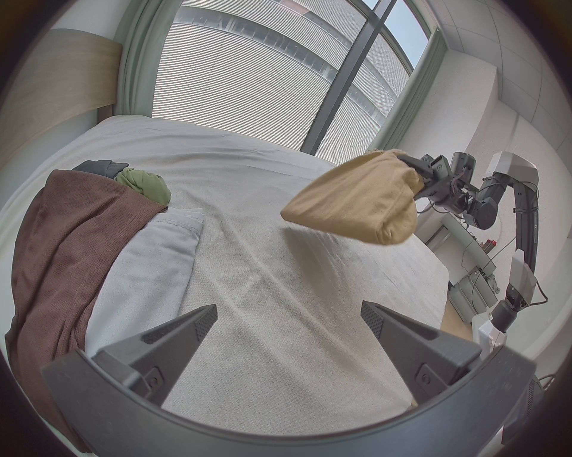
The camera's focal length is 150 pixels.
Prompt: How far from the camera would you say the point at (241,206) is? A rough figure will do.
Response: Around 0.35 m.

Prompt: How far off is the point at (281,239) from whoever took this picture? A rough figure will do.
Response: Around 0.32 m.

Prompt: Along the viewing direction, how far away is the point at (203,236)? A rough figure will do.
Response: Around 0.25 m.

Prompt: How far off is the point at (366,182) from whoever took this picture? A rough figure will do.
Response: Around 0.19 m.

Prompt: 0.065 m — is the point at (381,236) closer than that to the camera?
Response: Nope.

